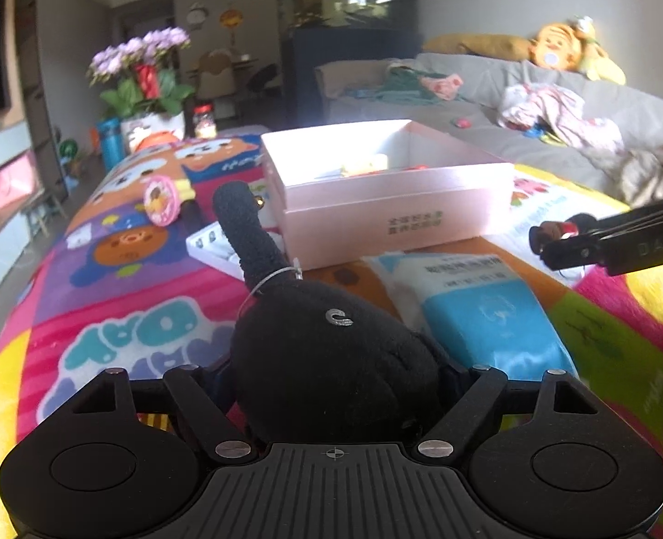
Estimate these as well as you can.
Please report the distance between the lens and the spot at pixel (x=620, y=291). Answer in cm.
About 21.0 cm

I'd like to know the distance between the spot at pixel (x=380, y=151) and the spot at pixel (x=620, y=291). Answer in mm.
About 321 mm

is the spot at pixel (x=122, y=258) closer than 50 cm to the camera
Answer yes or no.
Yes

